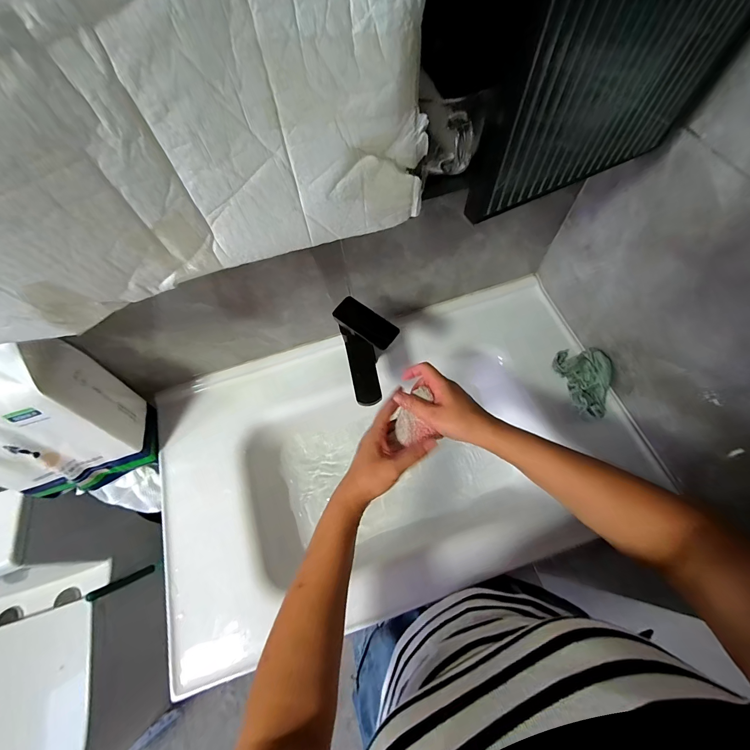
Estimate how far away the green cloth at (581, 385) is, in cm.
57.8
